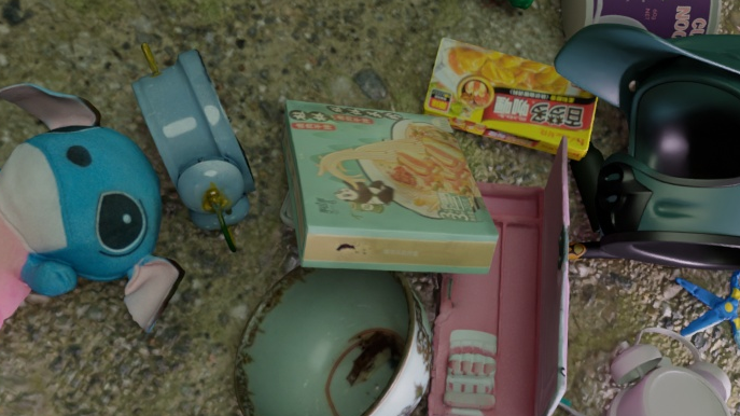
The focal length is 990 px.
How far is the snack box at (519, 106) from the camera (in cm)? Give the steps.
Endpoints: (430, 77), (594, 122)
Physical size ≈ 15.4 cm
Apparent size = √((594 − 430)² + (122 − 77)²) = 170 px
Depth = focal length × physical size / apparent size = 990 × 15.4 / 170 = 89.7 cm
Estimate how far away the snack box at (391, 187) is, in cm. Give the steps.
Endpoints: (283, 217), (491, 217)
Physical size ≈ 16.5 cm
Apparent size = 491 − 283 = 208 px
Depth = focal length × physical size / apparent size = 990 × 16.5 / 208 = 78.5 cm
